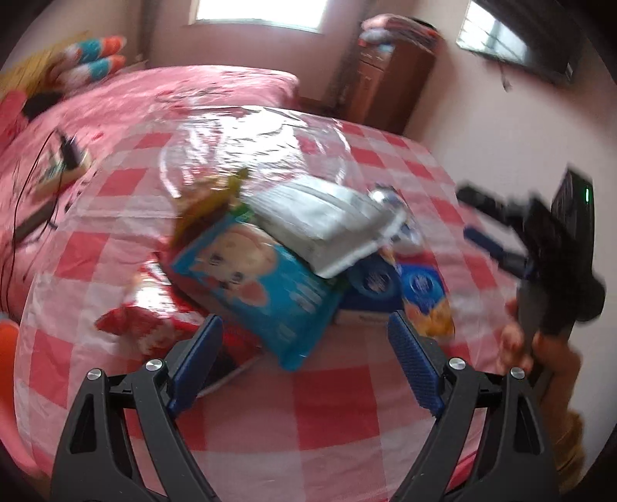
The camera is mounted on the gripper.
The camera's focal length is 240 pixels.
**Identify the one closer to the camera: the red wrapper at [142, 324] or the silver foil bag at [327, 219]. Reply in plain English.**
When the red wrapper at [142, 324] and the silver foil bag at [327, 219] are compared by distance to the camera, the closer is the red wrapper.

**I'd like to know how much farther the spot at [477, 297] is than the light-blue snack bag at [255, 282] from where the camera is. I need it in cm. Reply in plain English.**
With the light-blue snack bag at [255, 282] set to zero depth, the spot at [477, 297] sits at 7.7 centimeters.

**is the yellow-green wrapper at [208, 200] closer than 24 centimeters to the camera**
Yes

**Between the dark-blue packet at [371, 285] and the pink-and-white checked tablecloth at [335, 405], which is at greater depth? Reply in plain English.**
In terms of distance to the camera, between the dark-blue packet at [371, 285] and the pink-and-white checked tablecloth at [335, 405] the larger belongs to the dark-blue packet.

